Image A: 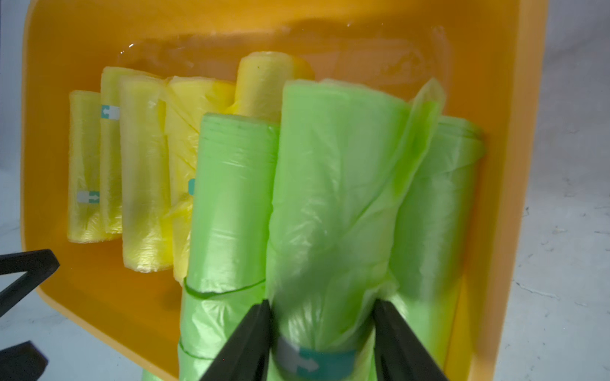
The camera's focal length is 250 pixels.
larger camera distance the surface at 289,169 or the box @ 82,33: The box @ 82,33
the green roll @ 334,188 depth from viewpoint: 0.083 metres
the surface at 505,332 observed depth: 0.148 metres
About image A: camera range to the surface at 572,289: 0.133 metres
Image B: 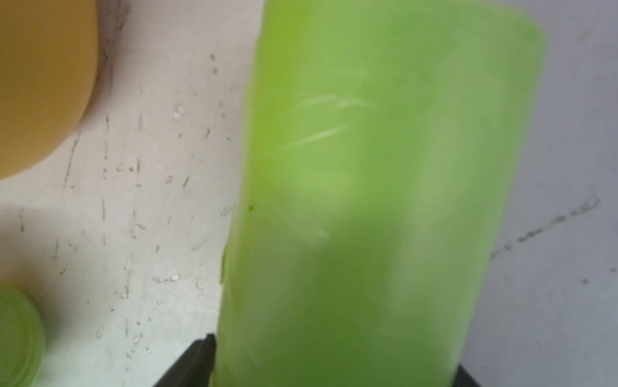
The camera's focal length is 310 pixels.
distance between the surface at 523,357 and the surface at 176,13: 0.142 metres
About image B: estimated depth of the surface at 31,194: 0.113 metres
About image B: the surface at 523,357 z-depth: 0.095 metres
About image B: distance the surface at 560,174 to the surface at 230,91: 0.096 metres
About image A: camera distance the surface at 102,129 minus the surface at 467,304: 0.115 metres
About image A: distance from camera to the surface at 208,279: 0.111 metres
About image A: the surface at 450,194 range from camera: 0.097 metres
